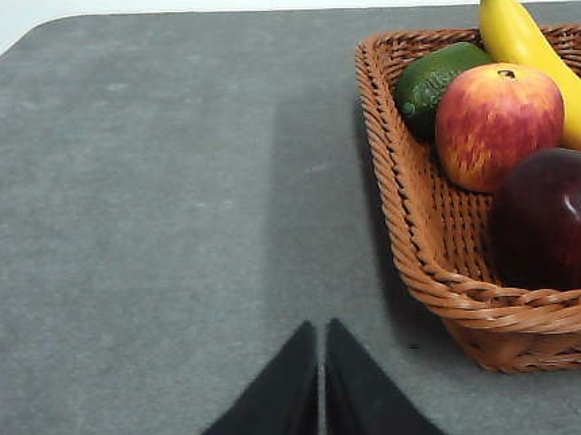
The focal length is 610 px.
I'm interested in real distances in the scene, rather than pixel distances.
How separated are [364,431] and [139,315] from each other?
23.4 cm

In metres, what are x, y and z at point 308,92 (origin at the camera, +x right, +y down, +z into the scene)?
(0.015, -0.105, 0.510)

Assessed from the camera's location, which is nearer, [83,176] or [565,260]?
[565,260]

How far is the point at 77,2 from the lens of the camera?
69.2cm

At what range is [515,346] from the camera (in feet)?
0.769

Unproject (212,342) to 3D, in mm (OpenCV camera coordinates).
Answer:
(-35, 57, 283)

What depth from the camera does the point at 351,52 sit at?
0.583 m

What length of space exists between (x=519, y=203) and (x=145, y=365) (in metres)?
0.180

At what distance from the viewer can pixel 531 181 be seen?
0.268 m

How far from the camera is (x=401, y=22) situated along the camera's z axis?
654 mm

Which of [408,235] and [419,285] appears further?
[408,235]

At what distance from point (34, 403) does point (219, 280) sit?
99mm

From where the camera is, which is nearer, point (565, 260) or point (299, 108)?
point (565, 260)

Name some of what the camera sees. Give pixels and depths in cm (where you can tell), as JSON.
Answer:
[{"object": "plum", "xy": [562, 218], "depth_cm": 25.2}, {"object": "red-orange apple", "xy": [497, 124], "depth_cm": 31.3}, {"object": "yellow banana", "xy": [569, 96]}, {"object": "wicker basket", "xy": [447, 287], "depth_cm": 21.6}, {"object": "green fruit", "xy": [434, 84], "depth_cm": 37.6}]

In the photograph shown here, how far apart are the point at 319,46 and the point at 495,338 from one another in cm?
43.0

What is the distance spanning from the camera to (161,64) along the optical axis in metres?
0.572

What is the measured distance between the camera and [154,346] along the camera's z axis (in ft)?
0.930

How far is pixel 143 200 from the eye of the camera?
383mm
